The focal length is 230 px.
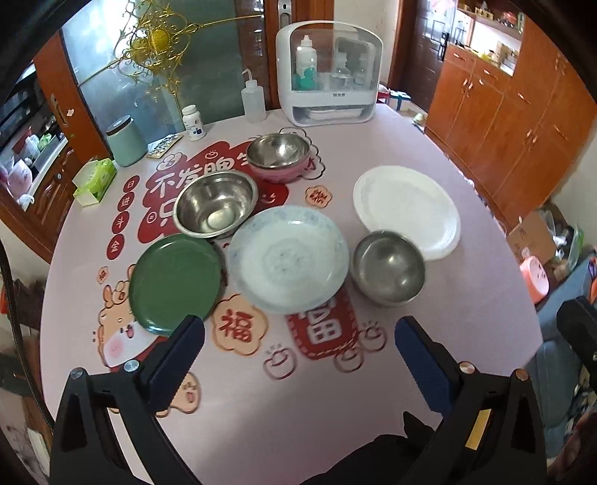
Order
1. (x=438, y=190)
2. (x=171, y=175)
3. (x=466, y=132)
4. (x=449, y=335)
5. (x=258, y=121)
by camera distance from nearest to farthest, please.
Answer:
1. (x=449, y=335)
2. (x=438, y=190)
3. (x=171, y=175)
4. (x=258, y=121)
5. (x=466, y=132)

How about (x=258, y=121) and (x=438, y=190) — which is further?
(x=258, y=121)

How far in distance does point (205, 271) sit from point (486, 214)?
0.615 m

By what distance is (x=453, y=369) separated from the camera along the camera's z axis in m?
0.064

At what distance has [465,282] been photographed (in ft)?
1.082

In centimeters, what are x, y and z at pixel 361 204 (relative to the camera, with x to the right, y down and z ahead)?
(12.0, -9.1, 41.0)

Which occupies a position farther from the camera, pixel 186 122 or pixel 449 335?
pixel 186 122

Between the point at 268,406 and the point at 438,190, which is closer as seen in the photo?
the point at 268,406

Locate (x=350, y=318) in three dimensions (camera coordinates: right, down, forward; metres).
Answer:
(0.077, 0.093, 0.313)

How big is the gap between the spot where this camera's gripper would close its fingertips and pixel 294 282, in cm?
20.5

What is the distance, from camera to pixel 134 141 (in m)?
0.485

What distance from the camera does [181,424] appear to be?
23.0 cm

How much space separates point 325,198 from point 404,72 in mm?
3243

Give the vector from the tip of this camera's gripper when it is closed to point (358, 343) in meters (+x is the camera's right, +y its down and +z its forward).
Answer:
(0.085, 0.090, 0.164)

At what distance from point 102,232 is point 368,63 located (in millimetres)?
782

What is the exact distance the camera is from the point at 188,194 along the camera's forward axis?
385 mm

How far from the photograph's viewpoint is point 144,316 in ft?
0.979

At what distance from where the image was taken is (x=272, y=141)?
0.425 metres

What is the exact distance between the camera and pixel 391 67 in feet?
6.932

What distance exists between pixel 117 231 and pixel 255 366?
16.55 inches

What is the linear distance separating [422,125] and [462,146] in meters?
0.612

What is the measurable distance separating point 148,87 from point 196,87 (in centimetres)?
15.9

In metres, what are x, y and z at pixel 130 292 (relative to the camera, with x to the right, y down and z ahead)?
(-0.282, 0.066, 0.309)

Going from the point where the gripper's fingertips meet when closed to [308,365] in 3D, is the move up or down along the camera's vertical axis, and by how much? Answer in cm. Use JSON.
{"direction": "down", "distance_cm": 11.6}

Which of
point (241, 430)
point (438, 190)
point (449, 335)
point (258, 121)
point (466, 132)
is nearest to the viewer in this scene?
point (241, 430)

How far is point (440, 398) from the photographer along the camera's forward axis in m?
0.061

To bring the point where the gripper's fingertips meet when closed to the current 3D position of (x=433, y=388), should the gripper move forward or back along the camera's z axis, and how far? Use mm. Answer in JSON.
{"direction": "back", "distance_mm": 63}
